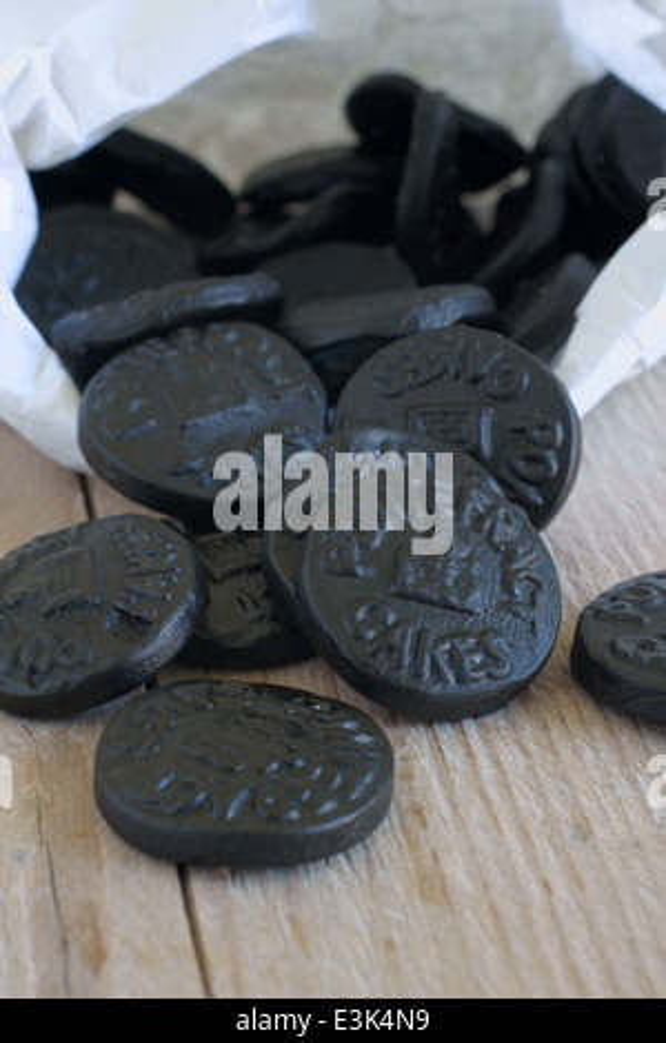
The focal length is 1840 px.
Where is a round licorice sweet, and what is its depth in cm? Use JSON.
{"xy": [243, 775], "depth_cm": 15.5}
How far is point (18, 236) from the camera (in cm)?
20.4
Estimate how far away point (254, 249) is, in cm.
23.0
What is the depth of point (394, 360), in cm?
19.2
